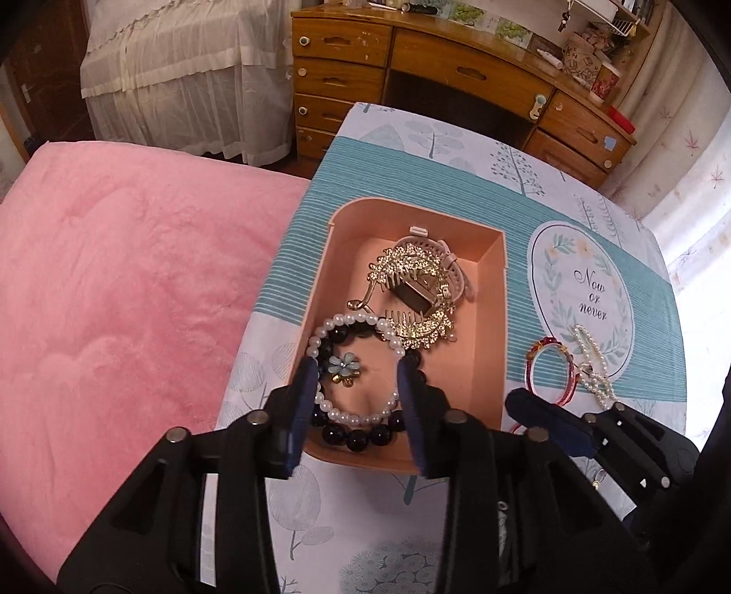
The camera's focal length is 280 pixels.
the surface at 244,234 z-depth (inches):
15.2
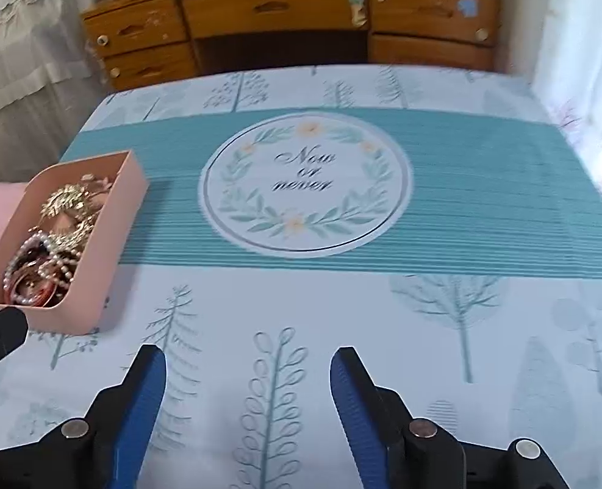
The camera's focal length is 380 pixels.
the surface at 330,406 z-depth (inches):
8.9
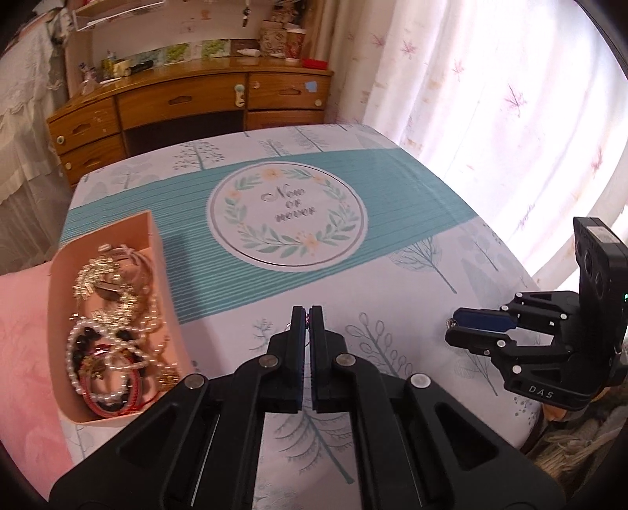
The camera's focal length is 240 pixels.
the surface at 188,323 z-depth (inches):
7.3
